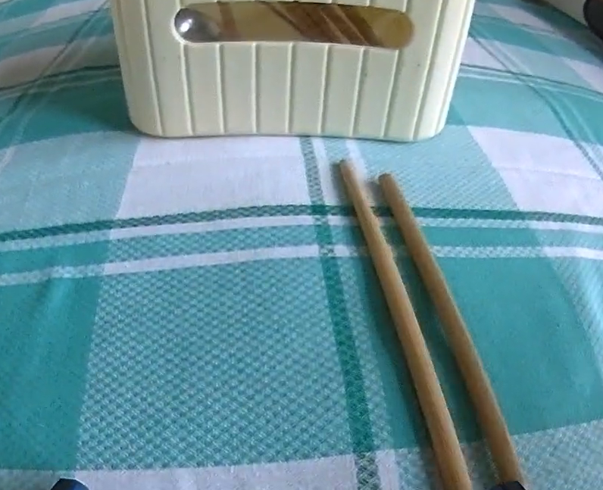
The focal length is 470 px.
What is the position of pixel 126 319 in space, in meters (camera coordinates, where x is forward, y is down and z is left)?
(0.139, 0.022, 0.055)

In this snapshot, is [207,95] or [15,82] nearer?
[207,95]

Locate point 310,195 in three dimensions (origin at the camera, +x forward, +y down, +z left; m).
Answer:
(0.187, -0.020, -0.004)

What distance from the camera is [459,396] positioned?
0.12 m

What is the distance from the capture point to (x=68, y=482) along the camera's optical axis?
0.09 m

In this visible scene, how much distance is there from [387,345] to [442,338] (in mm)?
19

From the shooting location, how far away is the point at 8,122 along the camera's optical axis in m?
0.24

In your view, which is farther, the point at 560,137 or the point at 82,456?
the point at 560,137

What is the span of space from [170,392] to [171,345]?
0.053 ft

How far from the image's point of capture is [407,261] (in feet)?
0.53

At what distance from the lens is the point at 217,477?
105 millimetres

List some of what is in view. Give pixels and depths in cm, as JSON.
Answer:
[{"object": "cream ribbed utensil holder", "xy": [289, 32], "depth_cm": 18.2}]

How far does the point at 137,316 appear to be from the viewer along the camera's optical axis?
0.14m

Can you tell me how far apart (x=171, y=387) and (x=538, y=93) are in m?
0.32

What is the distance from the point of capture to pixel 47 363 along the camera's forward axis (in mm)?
126

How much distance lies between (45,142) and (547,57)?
0.41 metres

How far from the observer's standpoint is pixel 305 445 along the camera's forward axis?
0.370ft

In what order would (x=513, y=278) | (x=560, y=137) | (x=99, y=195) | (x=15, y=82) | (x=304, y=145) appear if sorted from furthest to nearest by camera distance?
(x=15, y=82) > (x=560, y=137) > (x=304, y=145) > (x=99, y=195) > (x=513, y=278)
